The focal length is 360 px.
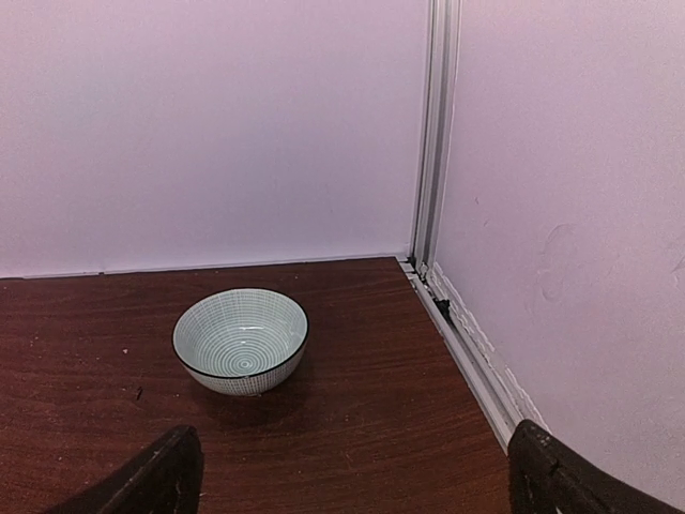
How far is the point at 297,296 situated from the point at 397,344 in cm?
13.6

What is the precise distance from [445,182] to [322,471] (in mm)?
368

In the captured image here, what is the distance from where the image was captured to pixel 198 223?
45.8cm

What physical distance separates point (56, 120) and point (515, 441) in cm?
56.6

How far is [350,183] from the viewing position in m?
0.471

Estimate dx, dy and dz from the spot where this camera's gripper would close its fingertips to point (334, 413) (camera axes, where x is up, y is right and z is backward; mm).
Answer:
(-75, -13, -186)

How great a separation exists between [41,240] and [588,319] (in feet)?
2.251

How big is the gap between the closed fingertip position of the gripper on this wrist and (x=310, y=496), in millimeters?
165

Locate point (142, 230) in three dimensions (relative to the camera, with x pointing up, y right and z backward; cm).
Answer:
(3.3, -28.4, -44.7)

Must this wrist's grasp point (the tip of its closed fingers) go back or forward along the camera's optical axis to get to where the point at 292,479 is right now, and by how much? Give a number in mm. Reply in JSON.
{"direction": "forward", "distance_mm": 130}

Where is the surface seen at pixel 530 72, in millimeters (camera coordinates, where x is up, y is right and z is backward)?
(165, 165, -272)

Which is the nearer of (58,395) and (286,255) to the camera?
(58,395)

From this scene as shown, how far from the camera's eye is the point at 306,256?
0.506m

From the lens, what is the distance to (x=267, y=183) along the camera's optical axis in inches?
17.79

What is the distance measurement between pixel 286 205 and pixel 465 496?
0.388 metres

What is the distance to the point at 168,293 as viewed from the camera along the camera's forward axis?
412mm

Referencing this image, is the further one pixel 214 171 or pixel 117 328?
pixel 214 171

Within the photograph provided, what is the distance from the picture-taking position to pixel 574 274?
254mm

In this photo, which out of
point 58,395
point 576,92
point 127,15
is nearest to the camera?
point 576,92

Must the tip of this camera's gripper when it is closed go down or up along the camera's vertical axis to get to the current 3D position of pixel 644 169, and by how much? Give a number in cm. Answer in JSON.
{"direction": "up", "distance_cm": 11.0}

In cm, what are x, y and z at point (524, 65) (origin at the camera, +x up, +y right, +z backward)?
(17.4, 16.3, -27.7)

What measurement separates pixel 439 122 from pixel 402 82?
0.068 metres

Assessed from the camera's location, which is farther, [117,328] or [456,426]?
[117,328]

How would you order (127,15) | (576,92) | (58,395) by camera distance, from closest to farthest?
(576,92) < (58,395) < (127,15)

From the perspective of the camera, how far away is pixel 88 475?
19.1 centimetres

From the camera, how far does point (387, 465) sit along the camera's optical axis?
0.236 metres

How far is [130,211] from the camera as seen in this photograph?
43.2 centimetres
